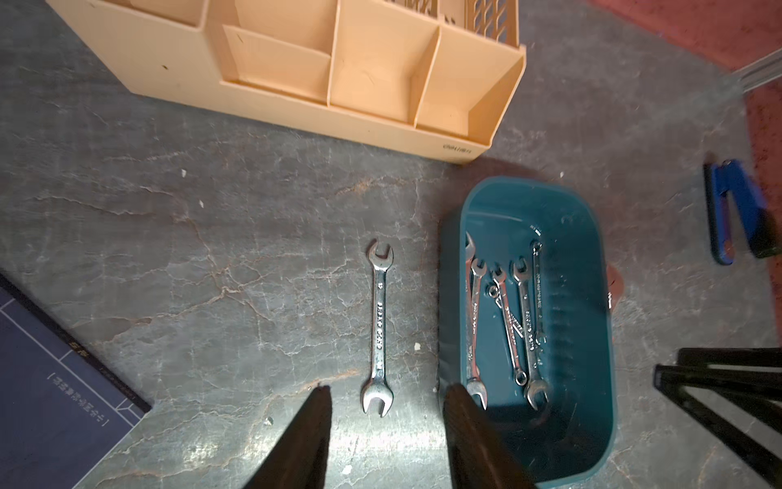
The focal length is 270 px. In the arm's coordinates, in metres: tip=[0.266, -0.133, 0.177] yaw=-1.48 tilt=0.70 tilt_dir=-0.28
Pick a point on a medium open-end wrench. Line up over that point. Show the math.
Medium open-end wrench: pixel (376, 389)
Spot straight below the gripper: (334, 332)
Gap right in the image ≈ 0.039 m
Gap up in the image ≈ -0.049 m
Image right, in the arm's axes = (cos(yaw), sin(yaw)) = (cos(-1.48), sin(-1.48)) = (0.091, -0.996)
Image up, in the arm's axes = (-sin(yaw), cos(yaw)) = (0.996, 0.091)
Move = gap right × image right + gap up × image up = 0.039 × (0.091, -0.996) + (-0.049) × (0.996, 0.091) = (-0.045, -0.043) m
Target = tip + move = (0.266, -0.133) + (-0.045, -0.043) = (0.221, -0.176) m
Distance to move = √((-0.045)² + (-0.043)²) = 0.062 m
Lined up to begin with (within 0.02 m)? 0.062 ≥ 0.02, so no
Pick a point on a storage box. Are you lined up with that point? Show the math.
Storage box: pixel (389, 75)
Spot straight below the gripper: (334, 332)
Gap right in the image ≈ 0.041 m
Gap up in the image ≈ 0.231 m
Image right, in the arm's axes = (cos(yaw), sin(yaw)) = (cos(-1.48), sin(-1.48)) = (0.091, -0.996)
Image up, in the arm's axes = (-sin(yaw), cos(yaw)) = (0.996, 0.091)
Move = gap right × image right + gap up × image up = 0.041 × (0.091, -0.996) + 0.231 × (0.996, 0.091) = (0.234, -0.020) m
Target = tip + move = (0.266, -0.133) + (0.234, -0.020) = (0.500, -0.153) m
Distance to move = √(0.234² + (-0.020)²) = 0.235 m
Lined up (within 0.02 m)? 0.235 ≥ 0.02, so no
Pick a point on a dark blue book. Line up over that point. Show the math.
Dark blue book: pixel (69, 410)
Spot straight below the gripper: (334, 332)
Gap right in the image ≈ -0.180 m
Gap up in the image ≈ -0.041 m
Image right, in the arm's axes = (cos(yaw), sin(yaw)) = (cos(-1.48), sin(-1.48)) = (0.091, -0.996)
Image up, in the arm's axes = (-sin(yaw), cos(yaw)) = (0.996, 0.091)
Move = gap right × image right + gap up × image up = -0.180 × (0.091, -0.996) + (-0.041) × (0.996, 0.091) = (-0.057, 0.176) m
Target = tip + move = (0.266, -0.133) + (-0.057, 0.176) = (0.209, 0.043) m
Distance to move = √((-0.057)² + 0.176²) = 0.185 m
Lined up to begin with (within 0.02 m)? 0.185 ≥ 0.02, so no
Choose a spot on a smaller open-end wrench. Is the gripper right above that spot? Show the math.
Smaller open-end wrench: pixel (519, 375)
Spot straight below the gripper: (334, 332)
Gap right in the image ≈ 0.201 m
Gap up in the image ≈ -0.050 m
Image right, in the arm's axes = (cos(yaw), sin(yaw)) = (cos(-1.48), sin(-1.48)) = (0.091, -0.996)
Image up, in the arm's axes = (-sin(yaw), cos(yaw)) = (0.996, 0.091)
Move = gap right × image right + gap up × image up = 0.201 × (0.091, -0.996) + (-0.050) × (0.996, 0.091) = (-0.032, -0.205) m
Target = tip + move = (0.266, -0.133) + (-0.032, -0.205) = (0.234, -0.338) m
Distance to move = √((-0.032)² + (-0.205)²) = 0.207 m
Lined up (within 0.02 m)? 0.207 ≥ 0.02, so no
